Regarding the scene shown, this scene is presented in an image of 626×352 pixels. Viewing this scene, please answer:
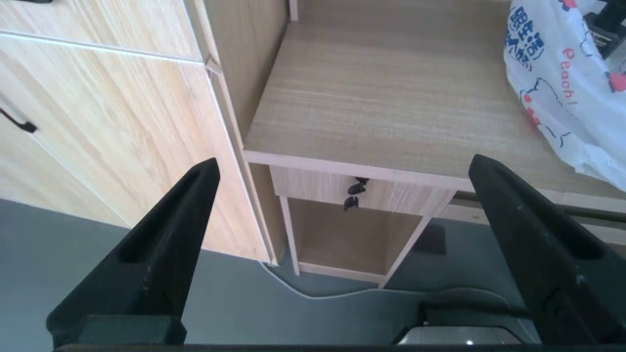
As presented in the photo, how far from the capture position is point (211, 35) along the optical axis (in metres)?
0.367

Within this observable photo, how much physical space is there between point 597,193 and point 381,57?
370mm

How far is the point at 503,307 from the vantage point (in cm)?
102.1

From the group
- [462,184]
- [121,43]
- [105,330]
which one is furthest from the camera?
[462,184]

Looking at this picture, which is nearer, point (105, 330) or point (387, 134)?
point (105, 330)

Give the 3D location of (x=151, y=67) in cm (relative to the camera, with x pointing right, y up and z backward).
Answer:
(-20.6, 14.5, -40.6)

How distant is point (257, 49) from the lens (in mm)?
510

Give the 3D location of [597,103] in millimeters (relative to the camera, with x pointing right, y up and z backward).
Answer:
(335, 94, -381)

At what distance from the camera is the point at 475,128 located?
477mm

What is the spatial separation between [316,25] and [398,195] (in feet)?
1.174

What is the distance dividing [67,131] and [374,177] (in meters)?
0.551

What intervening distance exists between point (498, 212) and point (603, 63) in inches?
15.93

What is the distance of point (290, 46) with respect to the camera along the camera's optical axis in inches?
22.68

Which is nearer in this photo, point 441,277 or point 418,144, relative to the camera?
point 418,144

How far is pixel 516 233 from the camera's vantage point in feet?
0.334

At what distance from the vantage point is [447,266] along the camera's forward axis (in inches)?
42.92

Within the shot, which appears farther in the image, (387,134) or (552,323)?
(387,134)

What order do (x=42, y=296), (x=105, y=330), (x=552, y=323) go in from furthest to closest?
(x=42, y=296) > (x=552, y=323) > (x=105, y=330)

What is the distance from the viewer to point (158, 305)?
3.27 inches

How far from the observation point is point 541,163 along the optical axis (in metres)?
0.443

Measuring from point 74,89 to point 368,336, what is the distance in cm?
94.4

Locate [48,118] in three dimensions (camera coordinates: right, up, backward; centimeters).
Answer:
(-46.4, 11.1, -55.9)

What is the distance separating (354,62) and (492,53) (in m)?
0.251
